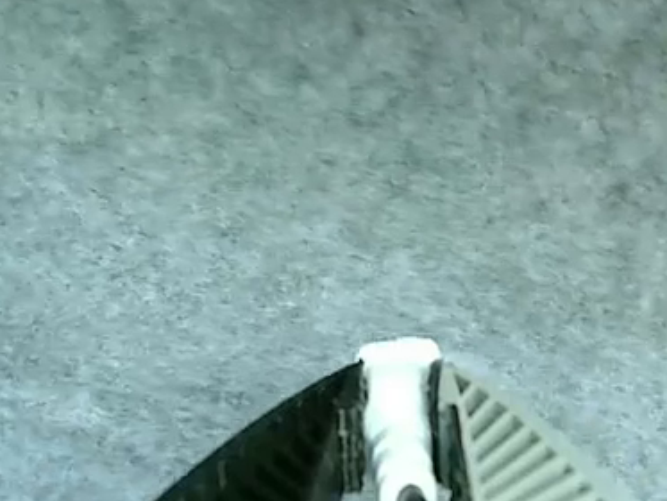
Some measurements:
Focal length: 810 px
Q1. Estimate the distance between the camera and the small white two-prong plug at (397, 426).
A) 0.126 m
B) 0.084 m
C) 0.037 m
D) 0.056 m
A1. A) 0.126 m

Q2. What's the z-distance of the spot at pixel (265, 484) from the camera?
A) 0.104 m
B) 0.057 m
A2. A) 0.104 m

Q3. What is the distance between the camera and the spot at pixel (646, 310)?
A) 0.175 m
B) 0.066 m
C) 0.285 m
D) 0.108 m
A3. A) 0.175 m

